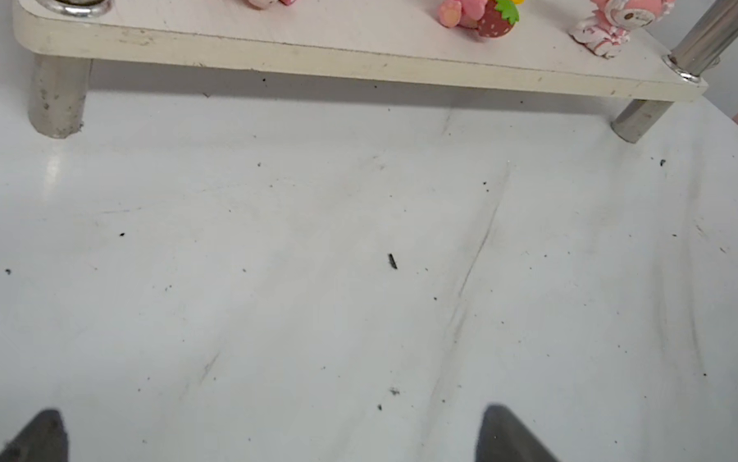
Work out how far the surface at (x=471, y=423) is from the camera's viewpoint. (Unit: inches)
About 10 in.
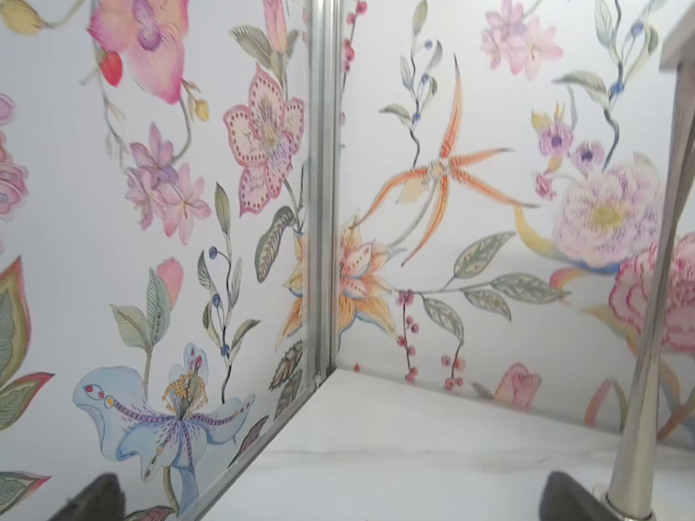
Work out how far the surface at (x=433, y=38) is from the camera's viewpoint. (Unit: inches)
About 21 in.
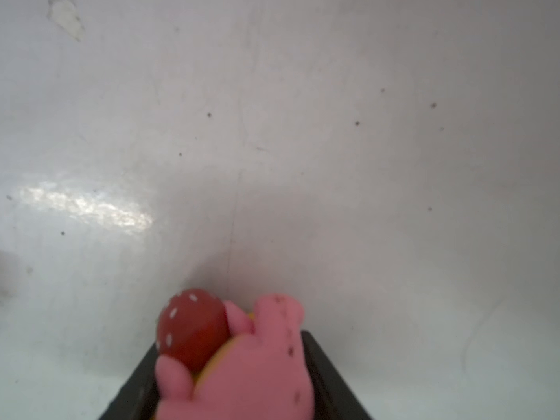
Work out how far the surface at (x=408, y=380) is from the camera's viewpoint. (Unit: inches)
About 5 in.
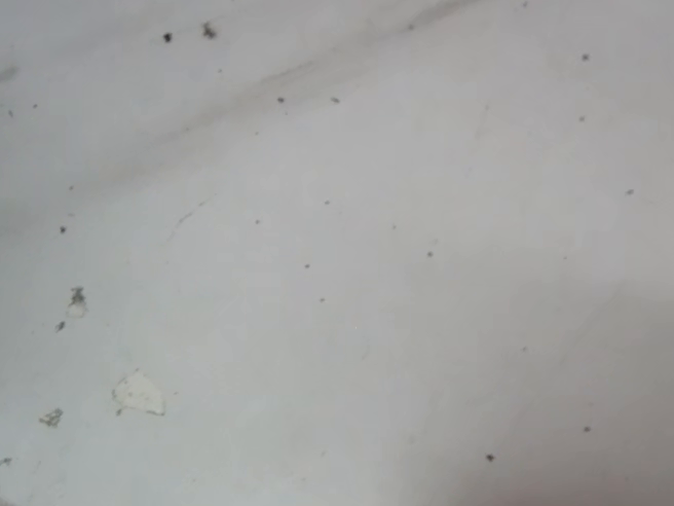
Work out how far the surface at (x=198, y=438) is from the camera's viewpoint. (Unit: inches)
About 6 in.
